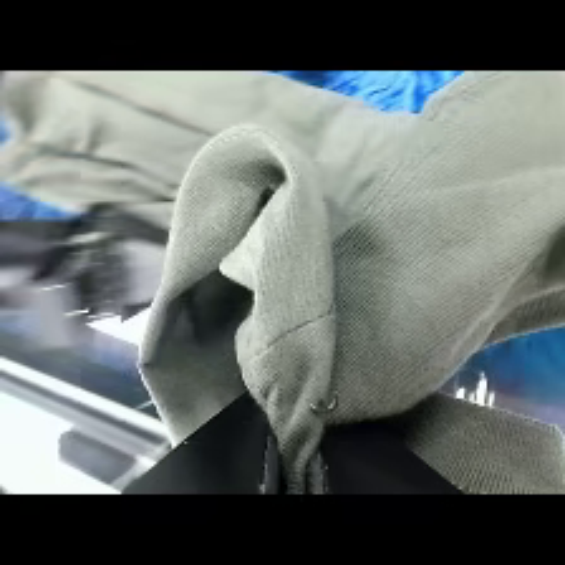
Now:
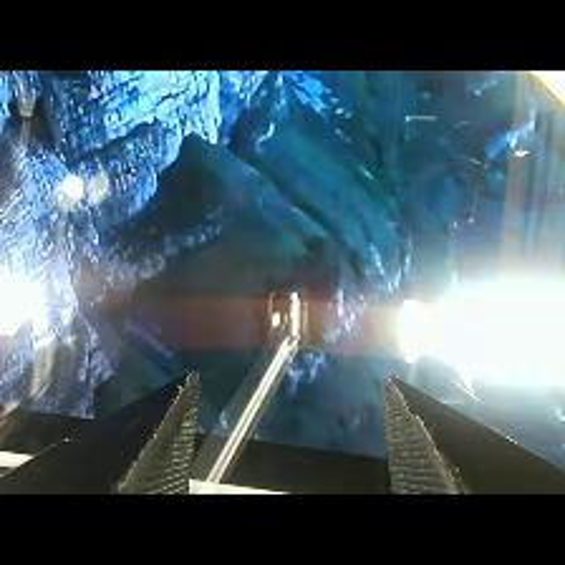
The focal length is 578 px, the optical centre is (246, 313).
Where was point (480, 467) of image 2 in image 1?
on the gripper
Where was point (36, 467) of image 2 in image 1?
on the gripper
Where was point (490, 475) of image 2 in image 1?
on the gripper
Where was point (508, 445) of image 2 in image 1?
on the gripper
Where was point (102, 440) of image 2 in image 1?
on the gripper
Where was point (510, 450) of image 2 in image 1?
on the gripper
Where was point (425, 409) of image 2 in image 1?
on the gripper
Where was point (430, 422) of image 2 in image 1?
on the gripper
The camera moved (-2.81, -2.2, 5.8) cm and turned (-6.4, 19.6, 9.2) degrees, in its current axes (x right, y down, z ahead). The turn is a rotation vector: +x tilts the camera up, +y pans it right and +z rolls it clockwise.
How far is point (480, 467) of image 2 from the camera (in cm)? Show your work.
Same point in image 1: it moves with the camera, so can't triangulate
Estimated depth ~ 12.0 cm
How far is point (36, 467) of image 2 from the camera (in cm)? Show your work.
Same point in image 1: it moves with the camera, so can't triangulate
Estimated depth ~ 11.2 cm
